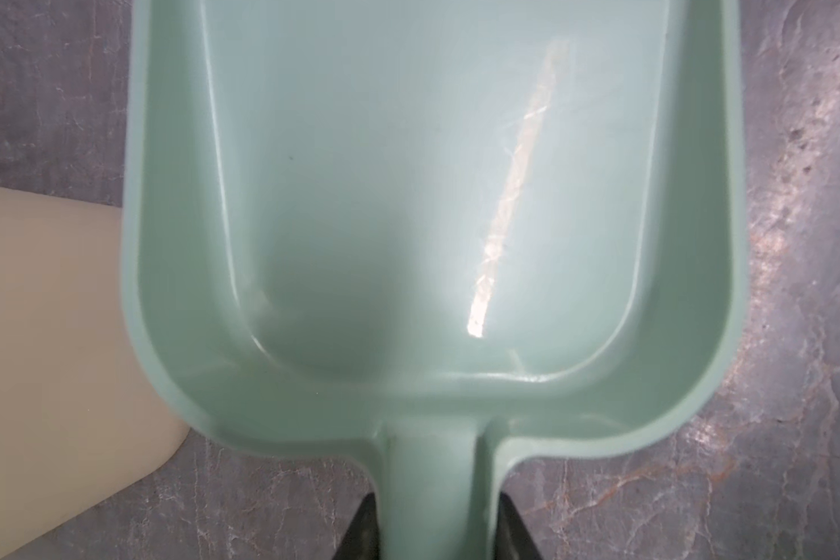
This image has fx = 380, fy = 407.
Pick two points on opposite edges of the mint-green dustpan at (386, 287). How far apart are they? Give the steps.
True size ≈ 13.8 cm
Edge pixels: (122, 287), (747, 287)
Apparent size = 747 - 122 = 625 px
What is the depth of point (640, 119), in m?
0.110
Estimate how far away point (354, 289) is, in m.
0.113
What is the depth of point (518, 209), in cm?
11.2
